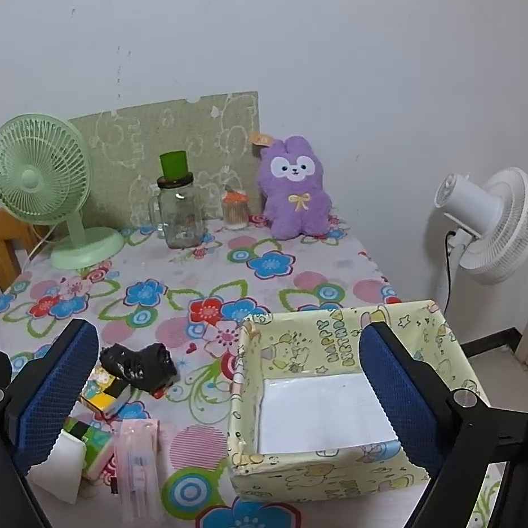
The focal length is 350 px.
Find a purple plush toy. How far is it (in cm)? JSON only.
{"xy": [298, 205], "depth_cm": 65.8}
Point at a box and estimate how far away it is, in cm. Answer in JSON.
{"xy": [285, 353], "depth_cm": 32.9}
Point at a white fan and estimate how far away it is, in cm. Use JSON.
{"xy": [498, 217], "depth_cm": 60.4}
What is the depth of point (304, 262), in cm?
59.2
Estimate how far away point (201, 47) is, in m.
0.665
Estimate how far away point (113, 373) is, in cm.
37.1
